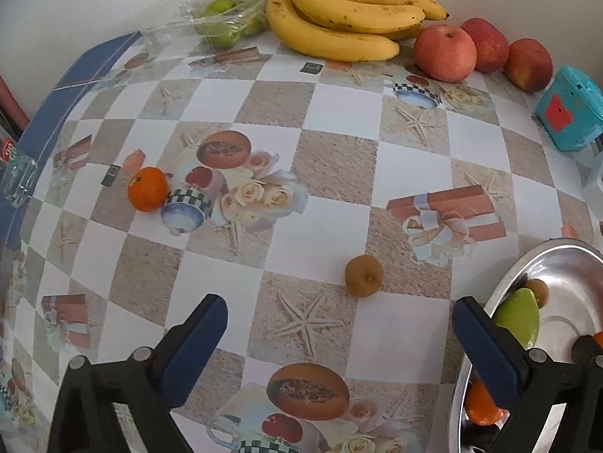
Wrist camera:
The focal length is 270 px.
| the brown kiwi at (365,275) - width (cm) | 2.4 |
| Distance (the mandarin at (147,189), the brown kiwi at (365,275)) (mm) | 177 |
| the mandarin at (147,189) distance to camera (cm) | 17.4 |
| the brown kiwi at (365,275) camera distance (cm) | 16.2 |
